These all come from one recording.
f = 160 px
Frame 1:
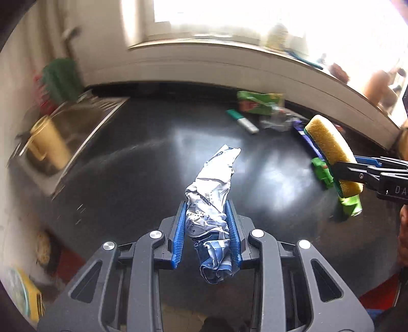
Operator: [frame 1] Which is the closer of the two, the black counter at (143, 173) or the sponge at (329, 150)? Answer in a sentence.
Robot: Of the black counter at (143, 173) and the sponge at (329, 150), the lower depth value goes to the sponge.
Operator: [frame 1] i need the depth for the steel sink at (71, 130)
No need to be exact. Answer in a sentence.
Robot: The estimated depth of the steel sink at (71, 130) from the camera is 39 cm.
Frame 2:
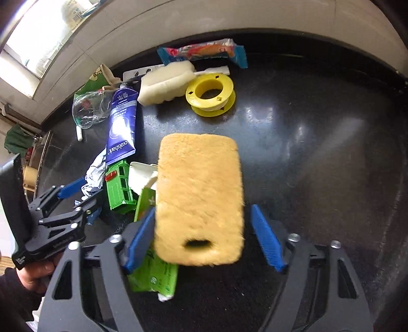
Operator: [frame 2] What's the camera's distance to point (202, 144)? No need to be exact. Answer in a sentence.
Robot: Along the camera's viewing axis, point (202, 144) is 12 cm out.
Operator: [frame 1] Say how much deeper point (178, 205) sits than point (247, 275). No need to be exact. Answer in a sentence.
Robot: From the camera, point (178, 205) is more distant than point (247, 275) by 7 cm.
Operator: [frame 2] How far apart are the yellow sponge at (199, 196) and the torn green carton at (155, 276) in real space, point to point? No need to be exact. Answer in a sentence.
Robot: Going straight from the yellow sponge at (199, 196) to the torn green carton at (155, 276) covers 8 cm.
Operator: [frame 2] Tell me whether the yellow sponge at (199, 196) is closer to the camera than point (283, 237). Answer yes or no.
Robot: no
